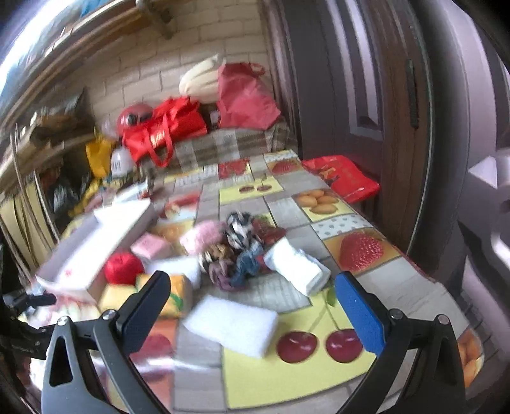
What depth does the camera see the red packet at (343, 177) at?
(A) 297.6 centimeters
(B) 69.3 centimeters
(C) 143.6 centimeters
B
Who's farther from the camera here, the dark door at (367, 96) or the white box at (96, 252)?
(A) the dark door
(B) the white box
A
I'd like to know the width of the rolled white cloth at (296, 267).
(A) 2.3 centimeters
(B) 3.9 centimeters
B
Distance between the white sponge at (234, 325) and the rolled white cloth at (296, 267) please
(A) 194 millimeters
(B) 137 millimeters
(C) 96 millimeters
C
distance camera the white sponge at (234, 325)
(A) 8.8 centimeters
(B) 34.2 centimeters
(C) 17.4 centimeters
C
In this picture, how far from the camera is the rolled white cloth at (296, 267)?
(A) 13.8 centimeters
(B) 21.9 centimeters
B
